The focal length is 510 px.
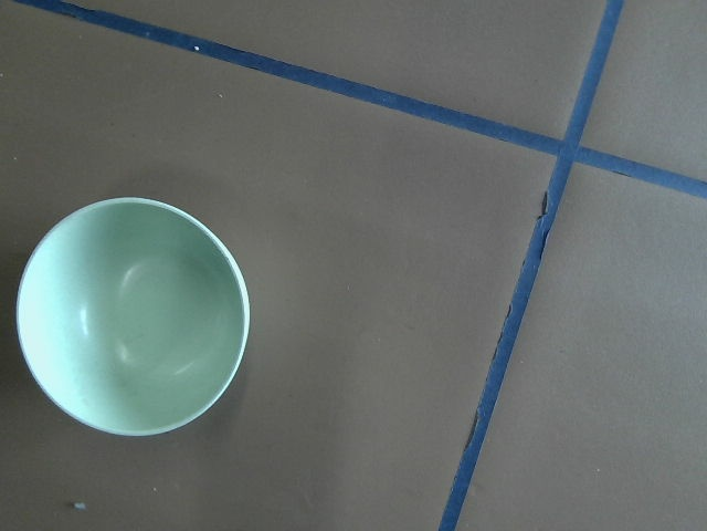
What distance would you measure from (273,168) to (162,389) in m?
0.16

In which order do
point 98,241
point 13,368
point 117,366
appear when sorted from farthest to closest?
1. point 13,368
2. point 117,366
3. point 98,241

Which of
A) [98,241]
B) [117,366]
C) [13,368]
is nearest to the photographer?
[98,241]

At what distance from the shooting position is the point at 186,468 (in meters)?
0.35

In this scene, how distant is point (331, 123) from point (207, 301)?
0.14 meters

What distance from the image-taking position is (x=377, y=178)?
0.33 metres

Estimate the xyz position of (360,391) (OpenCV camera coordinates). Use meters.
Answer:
(0.004, 0.084, 0.337)

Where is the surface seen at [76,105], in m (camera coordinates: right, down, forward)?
(-0.185, -0.105, 0.340)

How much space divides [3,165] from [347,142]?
233 millimetres

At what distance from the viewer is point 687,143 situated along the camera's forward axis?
0.32m

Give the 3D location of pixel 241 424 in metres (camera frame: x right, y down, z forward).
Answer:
(-0.076, 0.108, 0.343)

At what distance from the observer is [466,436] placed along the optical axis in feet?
1.10

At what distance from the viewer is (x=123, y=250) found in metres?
0.32

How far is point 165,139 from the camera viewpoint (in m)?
0.34

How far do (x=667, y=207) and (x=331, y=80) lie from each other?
0.23 metres

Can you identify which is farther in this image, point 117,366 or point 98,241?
point 117,366

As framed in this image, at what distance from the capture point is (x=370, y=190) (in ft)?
1.09

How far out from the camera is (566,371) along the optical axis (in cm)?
32.9

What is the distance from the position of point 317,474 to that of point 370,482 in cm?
3.6

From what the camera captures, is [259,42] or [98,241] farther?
[259,42]

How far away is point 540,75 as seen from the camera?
1.060 feet

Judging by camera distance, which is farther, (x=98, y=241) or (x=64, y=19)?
(x=64, y=19)

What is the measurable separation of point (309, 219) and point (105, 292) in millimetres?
137
